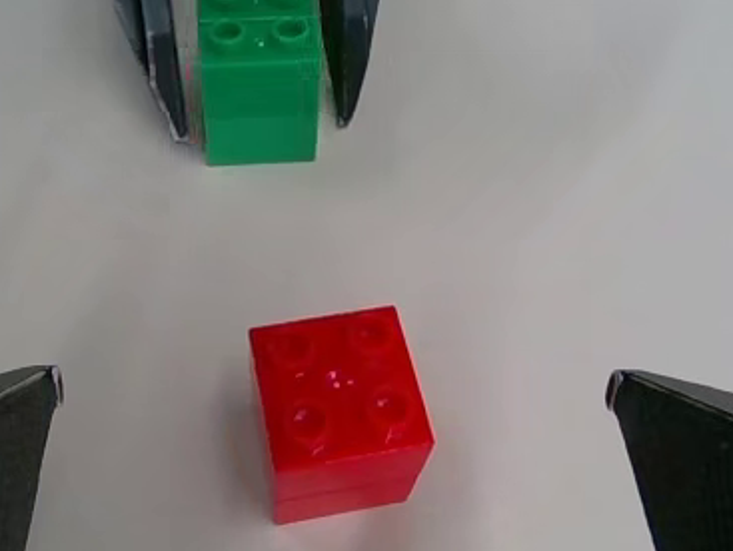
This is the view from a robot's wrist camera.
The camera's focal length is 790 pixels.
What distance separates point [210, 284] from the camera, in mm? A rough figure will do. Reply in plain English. About 196 millimetres.
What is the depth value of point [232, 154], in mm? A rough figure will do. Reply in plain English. It's about 214 millimetres away.
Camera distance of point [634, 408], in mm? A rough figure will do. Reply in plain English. Approximately 98 millimetres.
